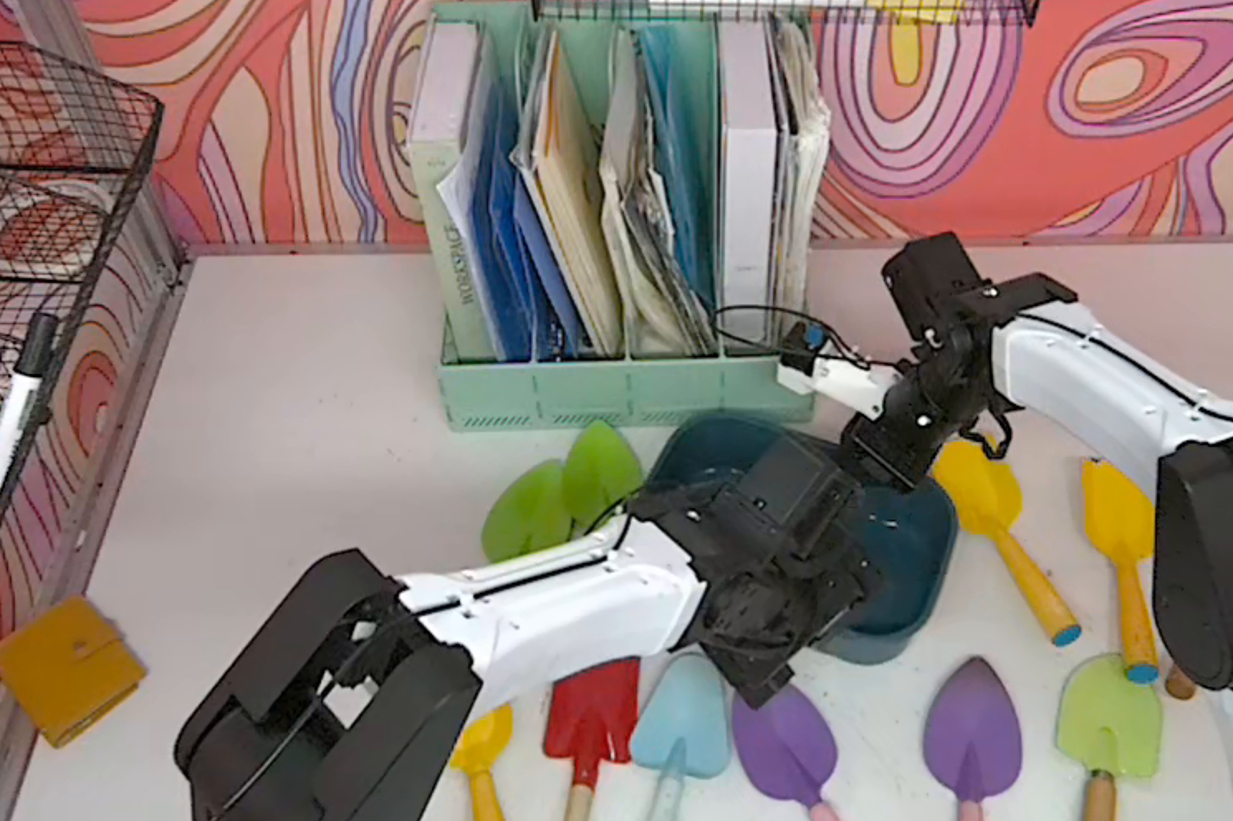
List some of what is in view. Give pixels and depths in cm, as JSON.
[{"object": "yellow sticky note block", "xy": [71, 666], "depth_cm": 94.0}]
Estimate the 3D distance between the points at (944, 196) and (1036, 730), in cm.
54.6
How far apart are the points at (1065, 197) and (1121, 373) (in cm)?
59.1
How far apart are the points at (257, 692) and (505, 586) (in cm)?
11.4
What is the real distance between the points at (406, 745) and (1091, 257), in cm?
96.6
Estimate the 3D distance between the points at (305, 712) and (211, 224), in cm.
84.7
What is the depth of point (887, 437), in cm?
92.5
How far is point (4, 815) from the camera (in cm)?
88.6
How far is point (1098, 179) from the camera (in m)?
1.213
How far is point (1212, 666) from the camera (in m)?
0.610
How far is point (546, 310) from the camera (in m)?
1.023
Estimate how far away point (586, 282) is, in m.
1.044
